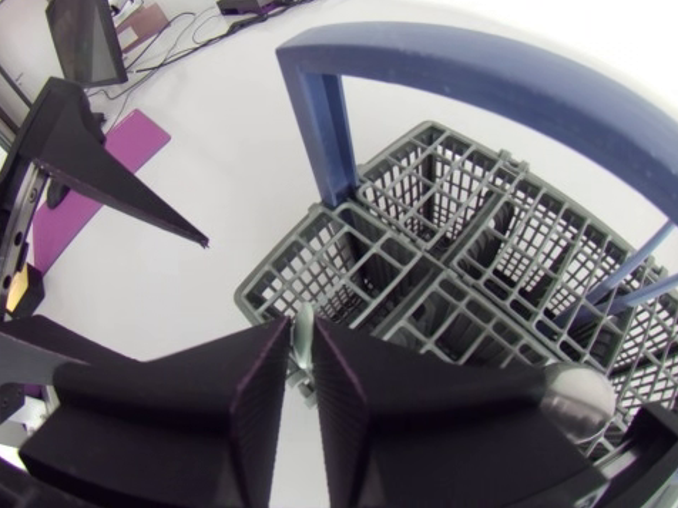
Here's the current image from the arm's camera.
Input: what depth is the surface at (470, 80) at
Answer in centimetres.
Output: 4.7 cm.
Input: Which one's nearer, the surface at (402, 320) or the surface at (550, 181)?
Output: The surface at (402, 320).
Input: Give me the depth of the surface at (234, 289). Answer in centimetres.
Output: 28.8 cm.
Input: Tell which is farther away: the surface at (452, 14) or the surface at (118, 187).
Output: The surface at (452, 14).
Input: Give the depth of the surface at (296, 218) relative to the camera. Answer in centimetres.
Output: 31.2 cm.
